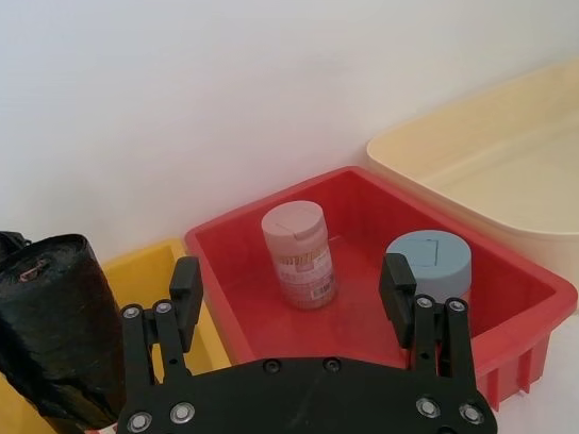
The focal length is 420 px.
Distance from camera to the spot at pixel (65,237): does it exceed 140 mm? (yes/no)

yes

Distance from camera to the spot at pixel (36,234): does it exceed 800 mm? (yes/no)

no

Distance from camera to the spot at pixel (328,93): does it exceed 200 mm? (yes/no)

yes

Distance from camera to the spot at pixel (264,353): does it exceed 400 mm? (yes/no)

no

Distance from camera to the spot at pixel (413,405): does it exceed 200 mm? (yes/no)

no

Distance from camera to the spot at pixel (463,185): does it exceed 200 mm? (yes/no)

yes

